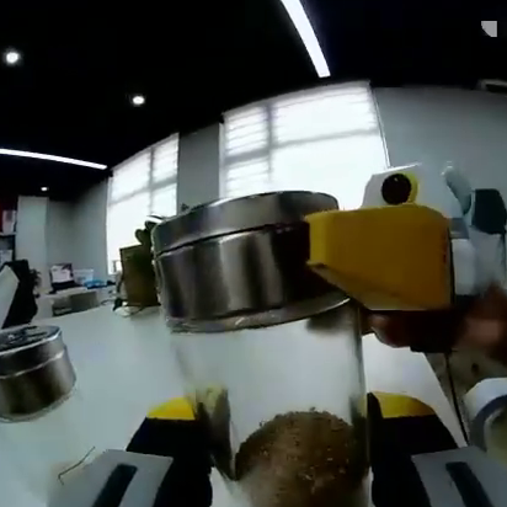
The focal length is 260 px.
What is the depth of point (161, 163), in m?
2.875
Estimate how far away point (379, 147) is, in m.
2.079
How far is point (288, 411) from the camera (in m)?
0.064
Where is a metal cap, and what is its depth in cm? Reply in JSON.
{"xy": [233, 271], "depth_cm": 5.8}
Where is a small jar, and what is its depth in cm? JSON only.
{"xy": [266, 336], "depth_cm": 6.1}
